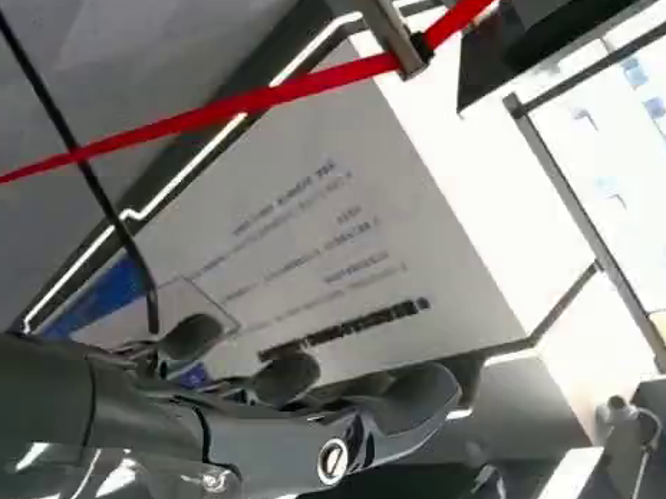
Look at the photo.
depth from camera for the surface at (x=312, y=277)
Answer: The distance between the lens and the surface at (x=312, y=277) is 163.2 in.
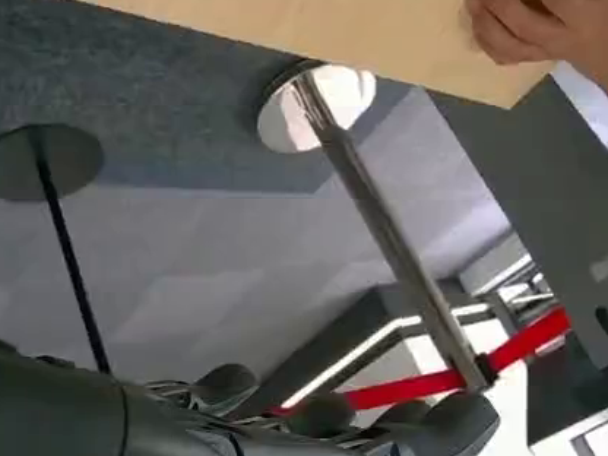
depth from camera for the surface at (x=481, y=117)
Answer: The distance between the lens and the surface at (x=481, y=117) is 47.3 in.
